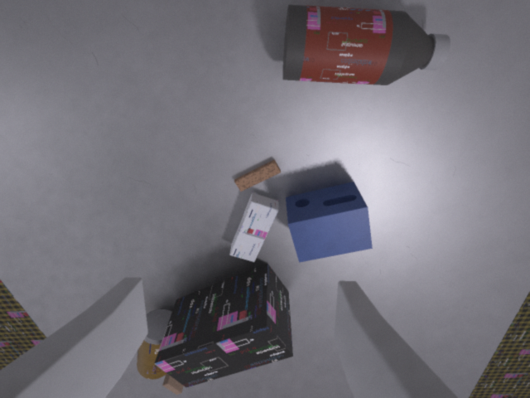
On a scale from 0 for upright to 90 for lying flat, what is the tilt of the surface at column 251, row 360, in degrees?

approximately 90 degrees

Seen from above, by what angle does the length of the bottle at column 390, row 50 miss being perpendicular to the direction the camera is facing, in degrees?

approximately 3 degrees

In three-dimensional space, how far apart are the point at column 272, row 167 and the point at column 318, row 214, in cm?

approximately 8.1 cm

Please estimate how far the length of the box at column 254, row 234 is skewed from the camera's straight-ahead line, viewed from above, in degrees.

approximately 19 degrees

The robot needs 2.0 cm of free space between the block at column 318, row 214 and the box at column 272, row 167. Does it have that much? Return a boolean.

true

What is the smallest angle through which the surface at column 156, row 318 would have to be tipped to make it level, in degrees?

approximately 90 degrees

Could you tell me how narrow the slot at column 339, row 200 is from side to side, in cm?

approximately 1.4 cm

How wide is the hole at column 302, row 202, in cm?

approximately 1.9 cm

